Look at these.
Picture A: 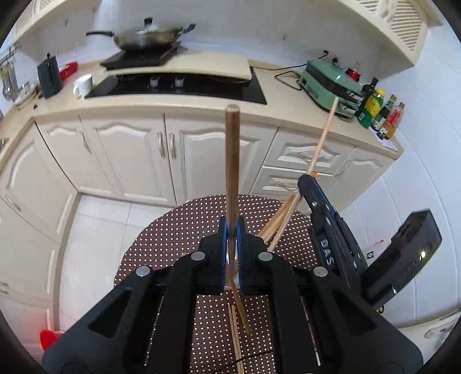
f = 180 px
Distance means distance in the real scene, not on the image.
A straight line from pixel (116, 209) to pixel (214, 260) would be 122.8 cm long.
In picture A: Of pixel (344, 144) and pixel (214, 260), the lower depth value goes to pixel (214, 260).
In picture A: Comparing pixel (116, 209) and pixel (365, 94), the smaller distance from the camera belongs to pixel (365, 94).
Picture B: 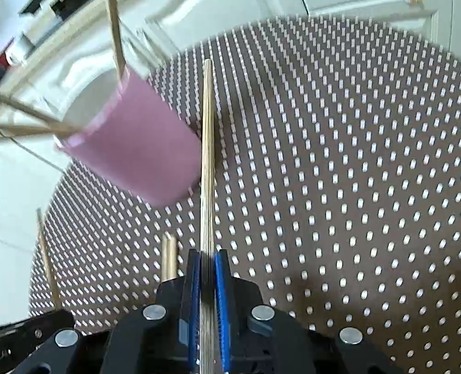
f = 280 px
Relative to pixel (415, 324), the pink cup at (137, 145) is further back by 6.1 cm.
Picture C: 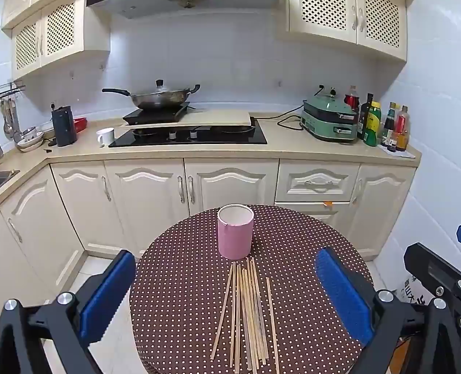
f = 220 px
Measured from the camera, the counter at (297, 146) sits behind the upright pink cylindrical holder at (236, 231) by 47.0 cm.
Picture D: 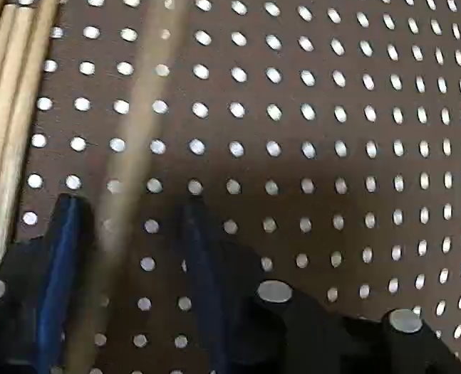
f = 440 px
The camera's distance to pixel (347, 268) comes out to 12.9 cm.
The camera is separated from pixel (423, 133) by 13.8 cm.
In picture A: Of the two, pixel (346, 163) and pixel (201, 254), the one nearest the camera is pixel (201, 254).
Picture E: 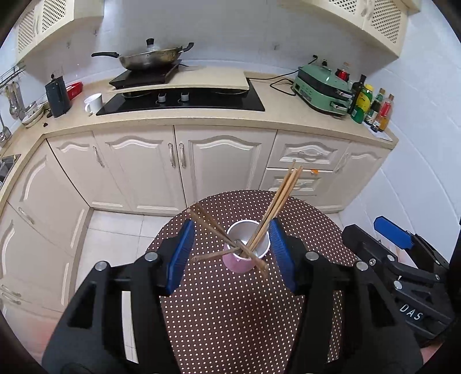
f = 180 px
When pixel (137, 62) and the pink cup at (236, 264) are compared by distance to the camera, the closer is the pink cup at (236, 264).
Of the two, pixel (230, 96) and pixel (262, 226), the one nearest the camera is pixel (262, 226).
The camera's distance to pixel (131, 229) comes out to 104.6 cm.
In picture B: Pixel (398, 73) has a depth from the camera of 20.7 cm.
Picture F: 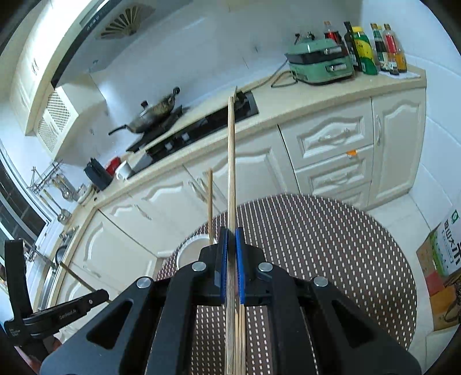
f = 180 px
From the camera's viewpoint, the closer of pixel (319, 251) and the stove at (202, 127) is pixel (319, 251).
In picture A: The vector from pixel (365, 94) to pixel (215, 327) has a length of 111.5 cm.
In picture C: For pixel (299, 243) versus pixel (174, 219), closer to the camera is pixel (299, 243).
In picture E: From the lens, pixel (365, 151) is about 75.7 cm away.
